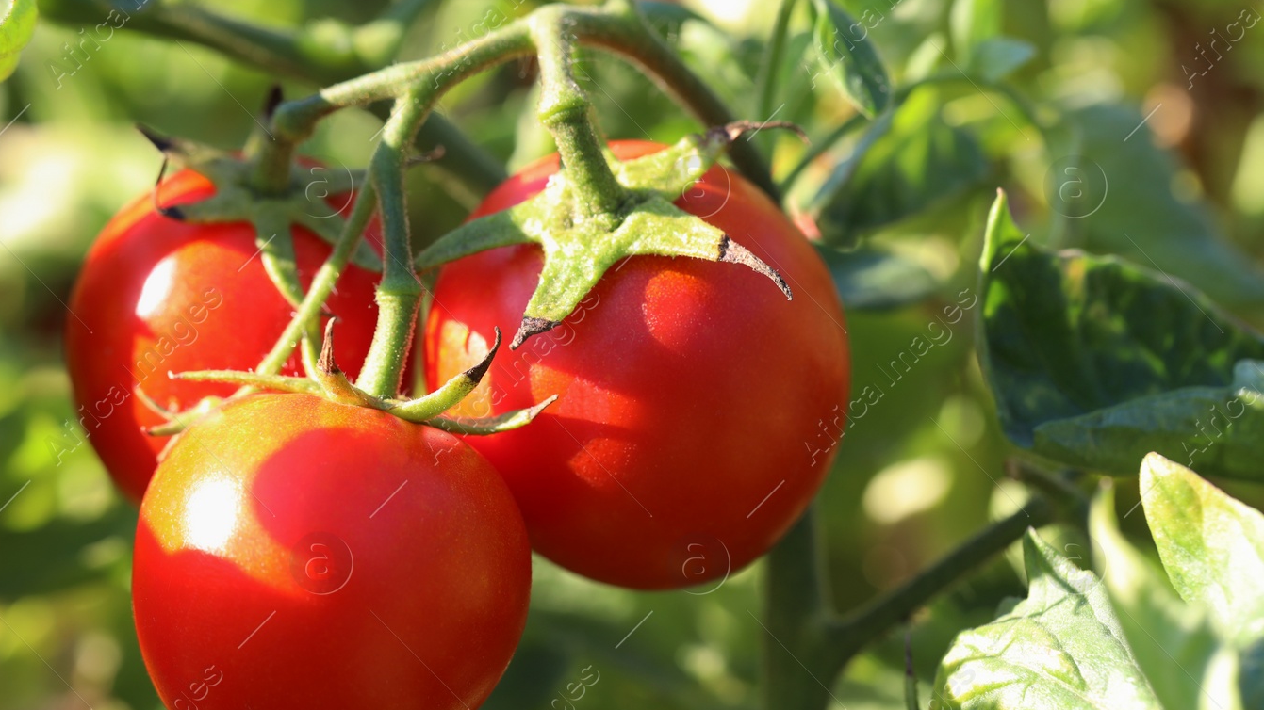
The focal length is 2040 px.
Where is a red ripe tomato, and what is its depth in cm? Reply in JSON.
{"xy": [655, 392], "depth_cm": 26.1}
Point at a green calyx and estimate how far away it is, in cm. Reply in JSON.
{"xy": [352, 395], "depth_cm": 26.6}
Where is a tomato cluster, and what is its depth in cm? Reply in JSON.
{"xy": [417, 510], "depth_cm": 25.4}
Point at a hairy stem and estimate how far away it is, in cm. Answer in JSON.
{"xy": [397, 249], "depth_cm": 27.2}
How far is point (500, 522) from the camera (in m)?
0.262
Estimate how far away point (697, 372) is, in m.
0.262
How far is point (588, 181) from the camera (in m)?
0.268
